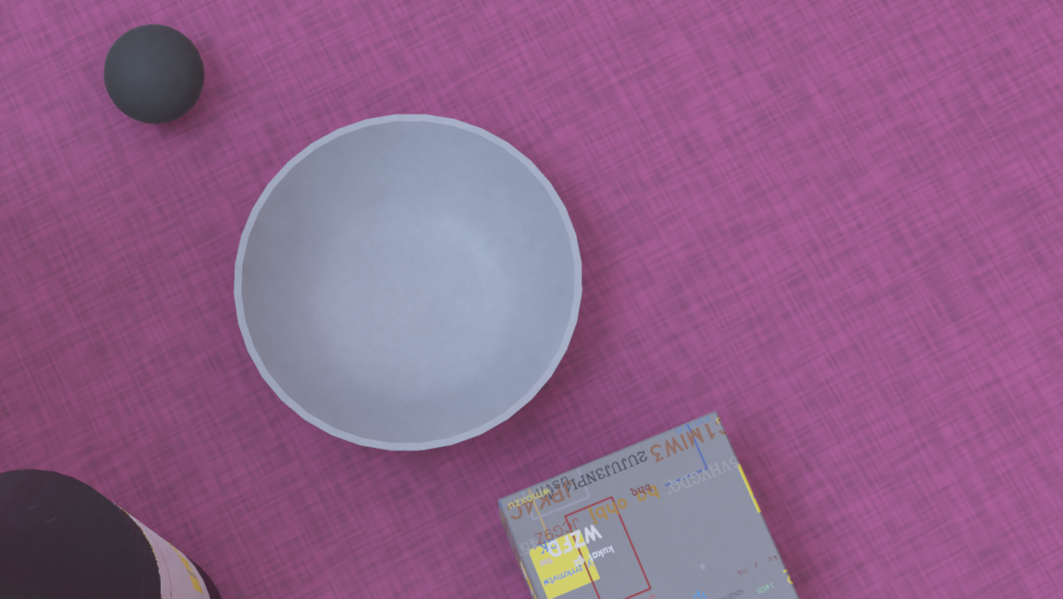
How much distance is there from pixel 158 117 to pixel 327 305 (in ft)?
0.355

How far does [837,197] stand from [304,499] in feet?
0.865

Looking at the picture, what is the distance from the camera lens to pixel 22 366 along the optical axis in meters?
0.845

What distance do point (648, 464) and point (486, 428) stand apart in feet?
0.223

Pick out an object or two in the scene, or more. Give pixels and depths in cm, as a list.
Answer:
- bowl (408,282): 84.9 cm

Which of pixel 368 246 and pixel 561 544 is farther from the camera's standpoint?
pixel 368 246

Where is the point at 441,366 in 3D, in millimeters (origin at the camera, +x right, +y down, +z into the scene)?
(-38, 29, 840)

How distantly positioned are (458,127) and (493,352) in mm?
96

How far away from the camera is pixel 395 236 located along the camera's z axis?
855mm

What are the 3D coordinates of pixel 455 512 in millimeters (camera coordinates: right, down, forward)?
(-32, 89, 829)

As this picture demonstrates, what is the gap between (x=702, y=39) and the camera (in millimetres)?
881

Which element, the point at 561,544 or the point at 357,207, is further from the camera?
the point at 357,207

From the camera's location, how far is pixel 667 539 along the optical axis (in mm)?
769

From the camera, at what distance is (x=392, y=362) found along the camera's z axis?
841 millimetres

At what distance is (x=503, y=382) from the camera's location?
82.3 cm

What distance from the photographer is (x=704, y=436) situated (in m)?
0.779

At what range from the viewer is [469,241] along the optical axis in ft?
2.800
